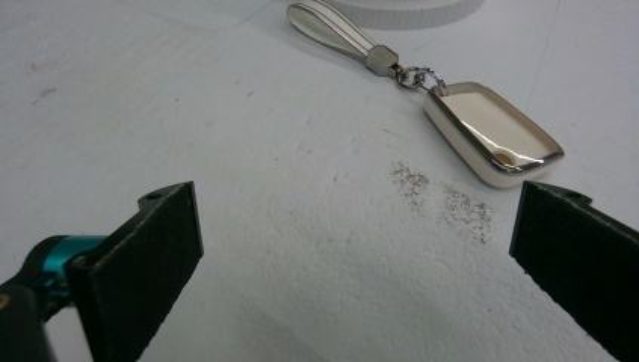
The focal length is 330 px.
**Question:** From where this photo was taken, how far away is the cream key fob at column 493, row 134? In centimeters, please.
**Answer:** About 16.0 centimeters.

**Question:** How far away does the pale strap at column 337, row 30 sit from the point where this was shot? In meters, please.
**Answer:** About 0.213 meters.

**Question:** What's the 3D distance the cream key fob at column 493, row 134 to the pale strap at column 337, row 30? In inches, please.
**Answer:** About 4.6 inches.

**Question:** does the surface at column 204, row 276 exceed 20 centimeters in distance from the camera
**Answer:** No.

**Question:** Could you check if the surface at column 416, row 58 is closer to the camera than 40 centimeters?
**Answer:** Yes.

